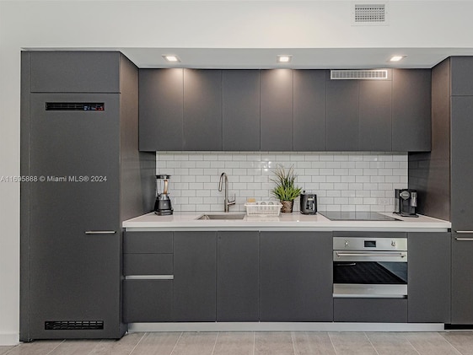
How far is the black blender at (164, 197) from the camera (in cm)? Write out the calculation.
Edge pixels: (161, 174), (163, 215)
True size ≈ 38.4 cm
Apparent size = √((163 − 161)² + (215 − 174)²) = 41 px
Focal length ≈ 360 px
Distance = focal length × true size ÷ apparent size = 360 × 38.4 ÷ 41 = 337.2 cm
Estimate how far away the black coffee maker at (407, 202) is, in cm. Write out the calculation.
Edge pixels: (406, 188), (406, 216)
True size ≈ 26.0 cm
Apparent size = 216 − 188 = 28 px
Distance = focal length × true size ÷ apparent size = 360 × 26.0 ÷ 28 = 334.3 cm
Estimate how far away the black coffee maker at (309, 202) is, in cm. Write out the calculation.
Edge pixels: (305, 191), (305, 214)
True size ≈ 22.6 cm
Apparent size = 214 − 191 = 23 px
Distance = focal length × true size ÷ apparent size = 360 × 22.6 ÷ 23 = 353.7 cm
